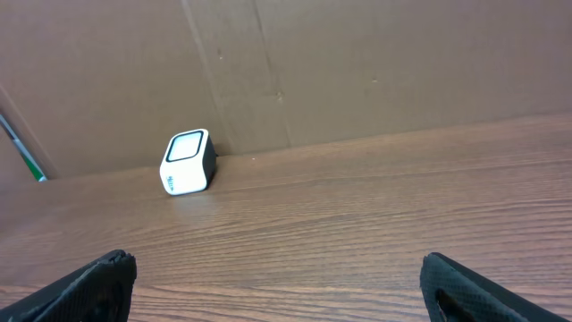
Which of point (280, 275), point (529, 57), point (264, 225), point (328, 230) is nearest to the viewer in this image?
point (280, 275)

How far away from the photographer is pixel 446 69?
0.530 meters

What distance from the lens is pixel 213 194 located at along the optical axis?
54.7cm

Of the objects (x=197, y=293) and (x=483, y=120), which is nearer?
(x=197, y=293)

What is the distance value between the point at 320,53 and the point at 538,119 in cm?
41.1

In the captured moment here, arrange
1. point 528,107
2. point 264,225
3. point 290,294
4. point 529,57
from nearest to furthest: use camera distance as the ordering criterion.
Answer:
point 290,294 → point 264,225 → point 529,57 → point 528,107

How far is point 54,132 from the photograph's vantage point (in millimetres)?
834

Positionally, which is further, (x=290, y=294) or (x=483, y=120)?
(x=483, y=120)

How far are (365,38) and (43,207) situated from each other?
0.818 m

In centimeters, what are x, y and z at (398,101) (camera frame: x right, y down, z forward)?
(22.8, -11.6, 57.4)

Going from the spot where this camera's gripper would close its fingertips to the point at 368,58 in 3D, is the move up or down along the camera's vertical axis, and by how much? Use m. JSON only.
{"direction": "up", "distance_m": 0.227}

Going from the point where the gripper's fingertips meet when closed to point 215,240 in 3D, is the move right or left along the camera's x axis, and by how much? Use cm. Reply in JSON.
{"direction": "left", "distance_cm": 9.8}

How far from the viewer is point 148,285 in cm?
36.6

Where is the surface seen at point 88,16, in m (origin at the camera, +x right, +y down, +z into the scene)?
(-0.426, -0.312, 0.626)

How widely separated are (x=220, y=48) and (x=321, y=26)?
209 mm

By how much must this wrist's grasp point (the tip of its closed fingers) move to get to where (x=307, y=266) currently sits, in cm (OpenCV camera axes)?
(2.8, 8.8, 24.1)

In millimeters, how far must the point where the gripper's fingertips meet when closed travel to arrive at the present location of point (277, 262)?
271

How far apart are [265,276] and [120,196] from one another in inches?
18.24

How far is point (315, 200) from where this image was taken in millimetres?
450

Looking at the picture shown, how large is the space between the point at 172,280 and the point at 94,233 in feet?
0.829

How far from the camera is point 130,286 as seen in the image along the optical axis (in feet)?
0.307

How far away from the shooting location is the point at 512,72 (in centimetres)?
51.1

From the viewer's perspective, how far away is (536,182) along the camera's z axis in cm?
37.2

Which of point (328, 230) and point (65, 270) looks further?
point (65, 270)

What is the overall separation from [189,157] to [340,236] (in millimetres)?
338

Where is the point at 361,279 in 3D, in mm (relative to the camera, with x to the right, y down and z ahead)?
(82, 125, 302)

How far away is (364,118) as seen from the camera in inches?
23.78
